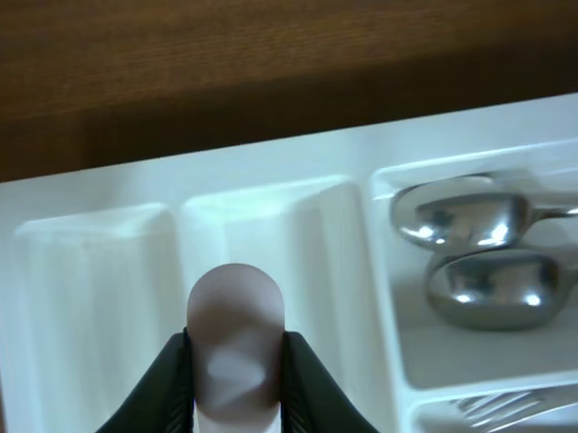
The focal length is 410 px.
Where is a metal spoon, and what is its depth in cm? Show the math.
Location: (501, 290)
Endpoints: (532, 250), (532, 327)
Size in pixels = 327 - 250 = 77 px
Physical size ~ 3.9 cm
Distance from the camera = focal length * physical size / size in pixels = 410 * 3.9 / 77 = 20.8 cm
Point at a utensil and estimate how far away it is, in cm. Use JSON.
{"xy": [459, 215], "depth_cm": 21.4}
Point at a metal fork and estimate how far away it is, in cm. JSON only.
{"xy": [495, 411], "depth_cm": 21.2}
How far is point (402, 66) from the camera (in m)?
0.229
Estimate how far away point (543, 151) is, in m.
0.183
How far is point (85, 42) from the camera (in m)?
0.242
